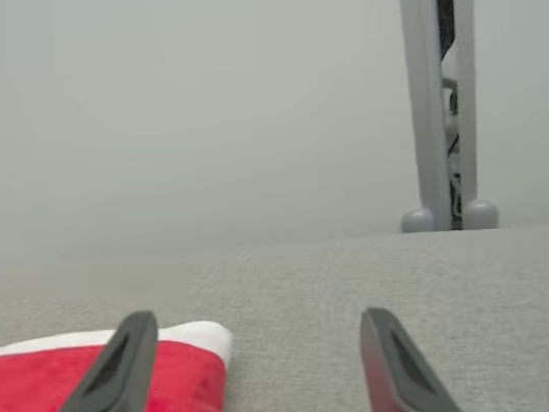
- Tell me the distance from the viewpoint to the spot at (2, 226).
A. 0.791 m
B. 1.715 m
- A
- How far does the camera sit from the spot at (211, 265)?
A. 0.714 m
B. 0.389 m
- B
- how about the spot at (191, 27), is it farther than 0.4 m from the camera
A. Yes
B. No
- A
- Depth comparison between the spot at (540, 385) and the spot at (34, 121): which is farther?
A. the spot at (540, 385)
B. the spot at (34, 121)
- B
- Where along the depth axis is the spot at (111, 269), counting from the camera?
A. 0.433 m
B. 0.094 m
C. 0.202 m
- A
